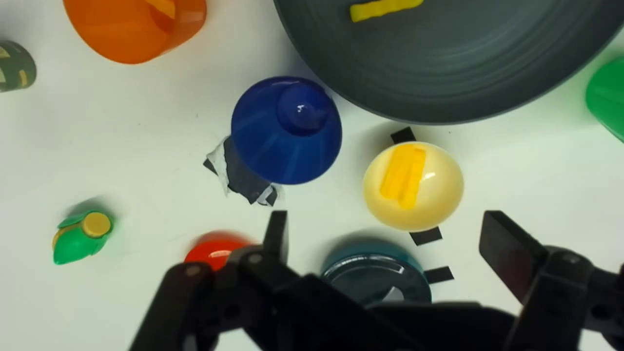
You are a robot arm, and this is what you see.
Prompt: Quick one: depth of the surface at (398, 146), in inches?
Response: 11.3 inches.

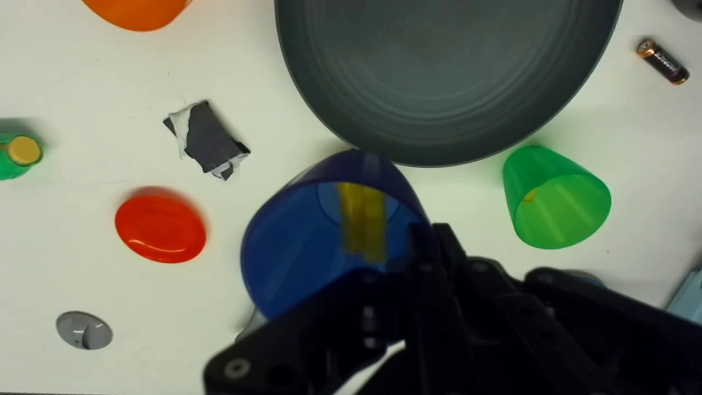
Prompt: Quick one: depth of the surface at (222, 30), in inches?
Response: 13.4 inches.

